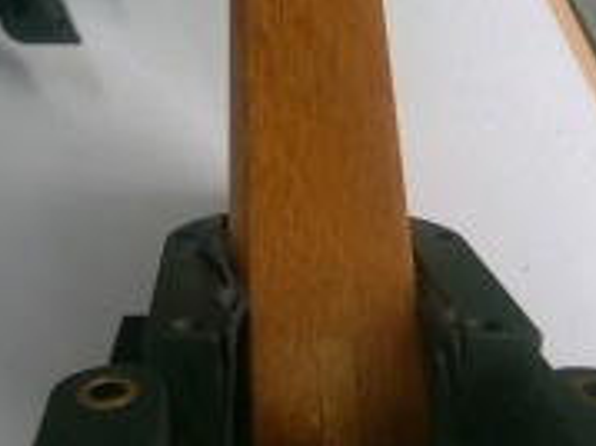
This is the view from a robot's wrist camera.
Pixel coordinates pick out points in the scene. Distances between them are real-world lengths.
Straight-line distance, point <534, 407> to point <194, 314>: 3.6cm.
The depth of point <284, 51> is 9.7cm.
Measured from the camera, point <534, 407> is 7.4cm away.
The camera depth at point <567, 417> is 6.9cm.
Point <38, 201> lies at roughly 23.2cm from the camera.
